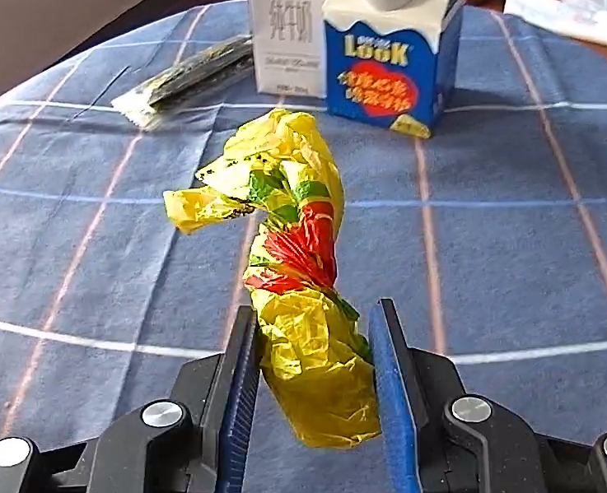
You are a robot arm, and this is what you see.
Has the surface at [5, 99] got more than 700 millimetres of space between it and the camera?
No
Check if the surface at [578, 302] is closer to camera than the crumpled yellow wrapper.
No
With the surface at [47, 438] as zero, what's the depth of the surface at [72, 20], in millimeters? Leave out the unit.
1340
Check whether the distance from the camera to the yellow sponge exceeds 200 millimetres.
Not visible
